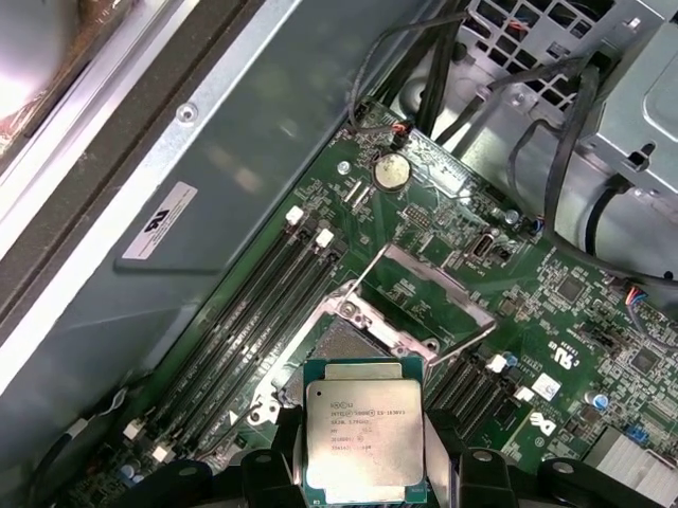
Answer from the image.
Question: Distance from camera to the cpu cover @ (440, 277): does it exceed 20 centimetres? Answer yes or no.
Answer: yes

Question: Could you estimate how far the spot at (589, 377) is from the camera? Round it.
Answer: 24 centimetres

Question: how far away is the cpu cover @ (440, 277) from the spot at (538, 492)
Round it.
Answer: 15 centimetres

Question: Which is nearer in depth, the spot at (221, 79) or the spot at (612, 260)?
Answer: the spot at (221, 79)

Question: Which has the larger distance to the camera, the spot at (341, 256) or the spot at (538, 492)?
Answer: the spot at (341, 256)

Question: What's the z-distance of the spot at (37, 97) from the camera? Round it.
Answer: 27 centimetres

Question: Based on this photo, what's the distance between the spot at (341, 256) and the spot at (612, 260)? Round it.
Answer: 16 centimetres

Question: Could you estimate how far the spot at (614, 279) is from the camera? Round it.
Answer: 24 centimetres

